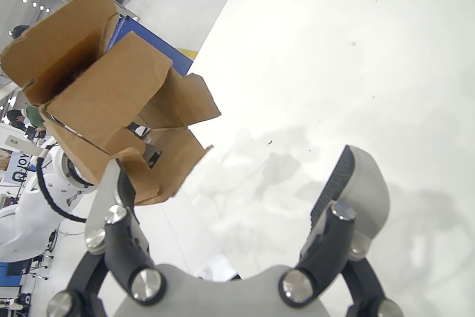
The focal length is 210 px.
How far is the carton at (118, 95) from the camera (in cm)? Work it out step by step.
Real size ≈ 13.2 cm
Opposite edges: (55, 12), (183, 180)
Size in the image = √((183 - 55)² + (180 - 12)²) = 211 px
Distance = focal length × real size / size in the image = 210 × 13.2 / 211 = 13.1 cm
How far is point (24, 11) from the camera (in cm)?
444.4
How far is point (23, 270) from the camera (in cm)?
402.5
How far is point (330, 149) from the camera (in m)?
0.295
